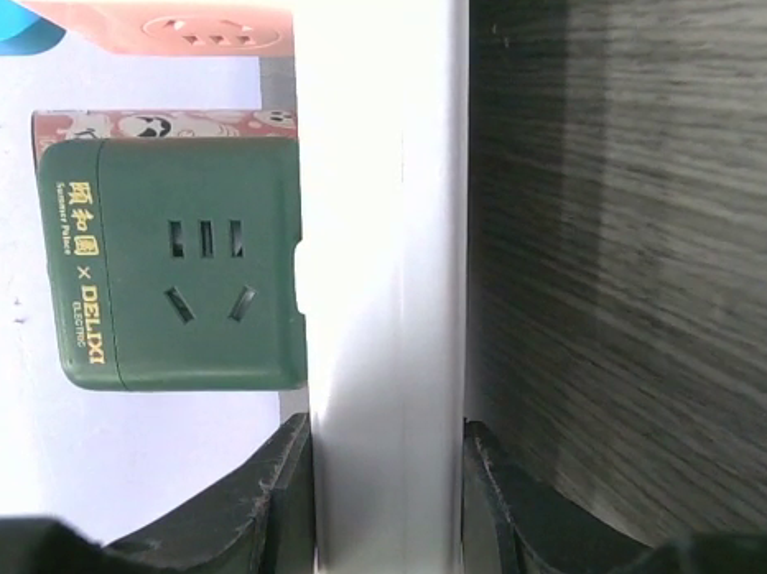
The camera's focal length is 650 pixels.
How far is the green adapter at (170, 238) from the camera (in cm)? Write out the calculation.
Actual size ≈ 5.7 cm
Endpoints: (168, 138), (175, 389)
Size in pixels = √((175 - 168)² + (389 - 138)²) = 251 px
Distance from the camera = focal length × actual size / size in pixels = 650 × 5.7 / 251 = 14.8 cm
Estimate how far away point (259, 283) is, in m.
0.143
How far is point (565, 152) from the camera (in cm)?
13.8
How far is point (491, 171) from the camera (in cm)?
16.6
